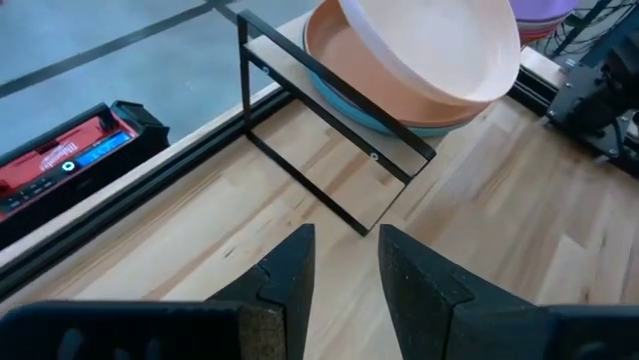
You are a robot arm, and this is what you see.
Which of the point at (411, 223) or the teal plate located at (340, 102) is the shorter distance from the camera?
the teal plate located at (340, 102)
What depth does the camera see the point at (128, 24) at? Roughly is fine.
173 centimeters
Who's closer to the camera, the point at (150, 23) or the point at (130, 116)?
the point at (130, 116)
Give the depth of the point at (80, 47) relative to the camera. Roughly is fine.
158 centimeters
